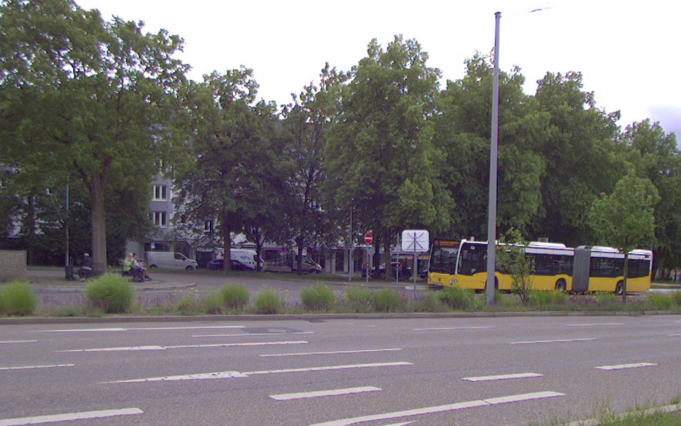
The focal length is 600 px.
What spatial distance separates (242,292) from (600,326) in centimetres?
995

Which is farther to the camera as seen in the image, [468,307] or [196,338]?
[468,307]

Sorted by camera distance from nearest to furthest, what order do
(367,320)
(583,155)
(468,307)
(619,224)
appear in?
1. (367,320)
2. (468,307)
3. (619,224)
4. (583,155)

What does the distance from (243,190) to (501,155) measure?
17.3 m

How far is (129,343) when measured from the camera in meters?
9.61

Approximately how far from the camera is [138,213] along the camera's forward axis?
48.0m

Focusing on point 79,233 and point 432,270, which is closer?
point 432,270

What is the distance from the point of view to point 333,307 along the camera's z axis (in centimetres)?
1788

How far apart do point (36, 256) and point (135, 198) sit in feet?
28.7

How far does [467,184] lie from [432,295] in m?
20.9

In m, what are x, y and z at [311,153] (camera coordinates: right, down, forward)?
(-2.19, -4.17, 45.06)

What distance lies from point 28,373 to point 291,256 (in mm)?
51823

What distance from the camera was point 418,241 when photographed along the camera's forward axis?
2177 centimetres

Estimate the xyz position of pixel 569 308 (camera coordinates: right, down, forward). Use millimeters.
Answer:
(8869, 3604, 23854)

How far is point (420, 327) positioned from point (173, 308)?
6.36m

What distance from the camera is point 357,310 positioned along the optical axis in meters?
18.3

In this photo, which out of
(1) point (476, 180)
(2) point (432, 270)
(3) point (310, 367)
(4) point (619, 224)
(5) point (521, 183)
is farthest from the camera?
(1) point (476, 180)

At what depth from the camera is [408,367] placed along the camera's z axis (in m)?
8.41

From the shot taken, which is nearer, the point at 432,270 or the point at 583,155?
the point at 432,270

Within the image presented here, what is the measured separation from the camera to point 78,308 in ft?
46.7

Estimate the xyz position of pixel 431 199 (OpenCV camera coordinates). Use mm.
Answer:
(5535, -765, 37823)

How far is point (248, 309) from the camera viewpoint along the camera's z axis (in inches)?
643

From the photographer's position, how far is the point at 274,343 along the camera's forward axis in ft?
34.2
